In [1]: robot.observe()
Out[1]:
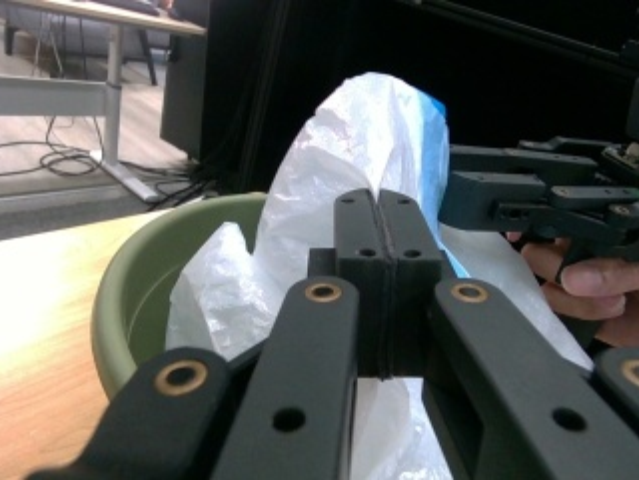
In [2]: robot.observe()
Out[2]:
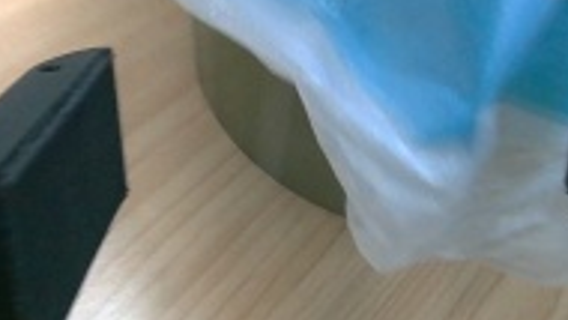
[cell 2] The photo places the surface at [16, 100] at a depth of 0.09 metres.
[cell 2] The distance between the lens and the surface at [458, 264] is 0.21 metres.
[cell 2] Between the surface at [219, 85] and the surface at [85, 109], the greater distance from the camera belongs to the surface at [219, 85].
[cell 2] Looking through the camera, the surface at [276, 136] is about 0.20 metres away.
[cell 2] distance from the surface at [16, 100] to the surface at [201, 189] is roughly 0.13 metres
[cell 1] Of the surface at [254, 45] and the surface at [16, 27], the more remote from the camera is the surface at [16, 27].
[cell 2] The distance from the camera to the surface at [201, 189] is 0.21 metres.
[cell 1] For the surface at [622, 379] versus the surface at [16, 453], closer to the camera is the surface at [622, 379].
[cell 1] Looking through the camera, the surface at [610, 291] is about 0.19 metres away.
